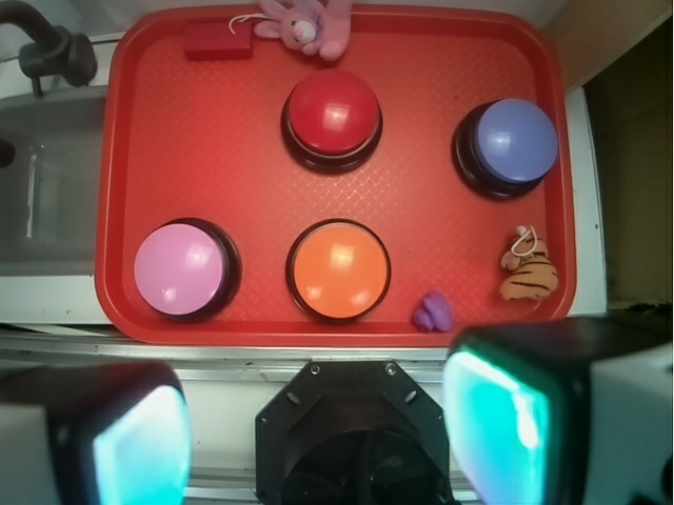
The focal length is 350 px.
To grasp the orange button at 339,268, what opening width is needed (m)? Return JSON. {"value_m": 0.078}
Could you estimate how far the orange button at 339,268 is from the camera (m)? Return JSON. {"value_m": 0.259}
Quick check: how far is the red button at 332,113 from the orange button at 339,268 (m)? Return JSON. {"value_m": 0.121}
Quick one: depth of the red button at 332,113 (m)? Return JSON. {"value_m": 0.269}
